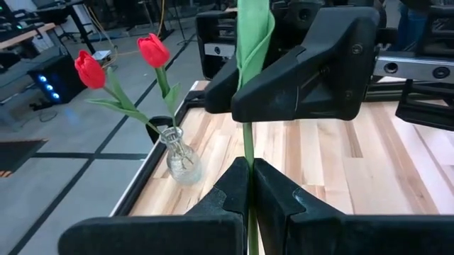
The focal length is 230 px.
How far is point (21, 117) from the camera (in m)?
2.905
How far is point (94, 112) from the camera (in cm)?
270.4
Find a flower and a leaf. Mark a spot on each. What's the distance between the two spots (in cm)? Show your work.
Flower: pixel (89, 68), depth ≈ 29.3 cm
Leaf: pixel (126, 103), depth ≈ 35.7 cm
Difference in the image plane ≈ 4.4 cm
Depth difference = 35.7 - 29.3 = 6.4 cm
Straight-line distance = sqrt(difference in the image plane^2 + depth difference^2) = sqrt(4.4^2 + 6.4^2) = 7.8 cm
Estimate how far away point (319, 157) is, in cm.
52.3
